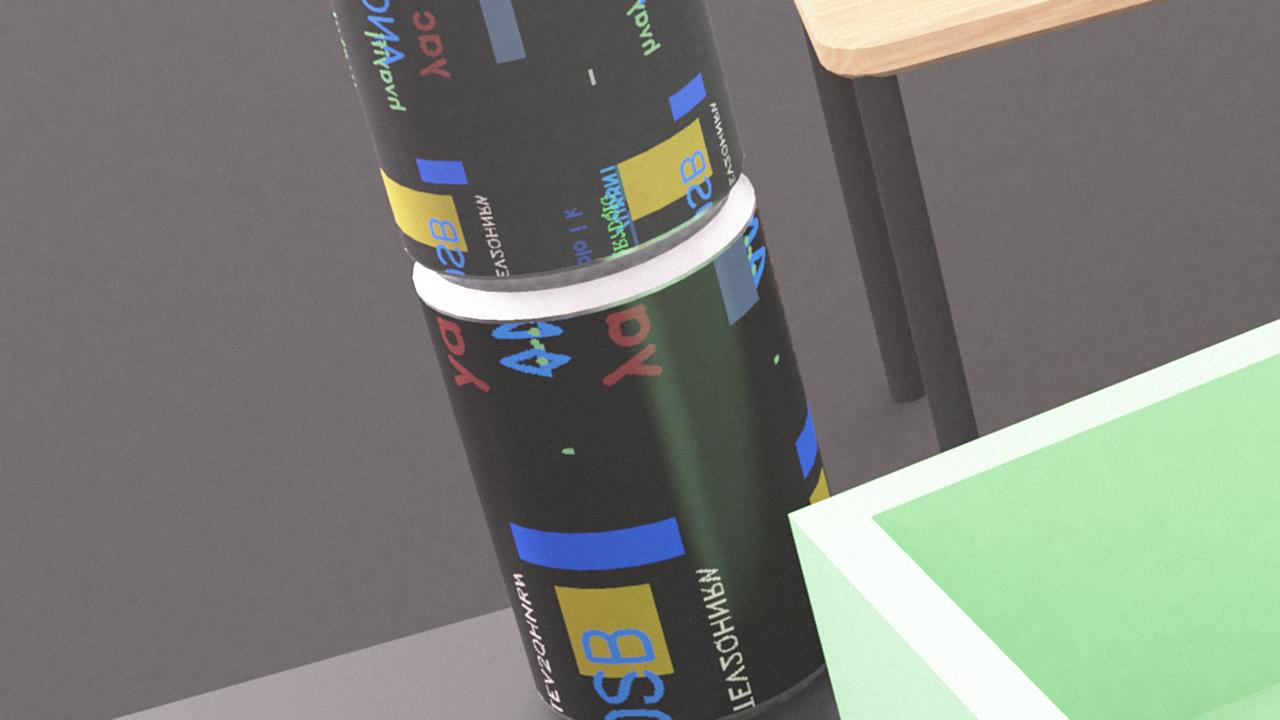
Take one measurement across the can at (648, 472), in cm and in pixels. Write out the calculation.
True size ≈ 7.3 cm
Opposite edges: (485, 517), (813, 427)
Size in pixels = sqrt((813 - 485)^2 + (517 - 427)^2) = 340 px
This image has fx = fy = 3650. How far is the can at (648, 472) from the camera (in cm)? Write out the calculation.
Distance = focal length * true size / size in pixels = 3650 * 7.3 / 340 = 78.4 cm
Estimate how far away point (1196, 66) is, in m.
3.282
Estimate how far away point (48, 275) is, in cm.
349.5
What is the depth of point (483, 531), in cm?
283.2
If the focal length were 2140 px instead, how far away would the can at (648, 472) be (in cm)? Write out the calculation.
Distance = focal length * true size / size in pixels = 2140 * 7.3 / 340 = 45.9 cm
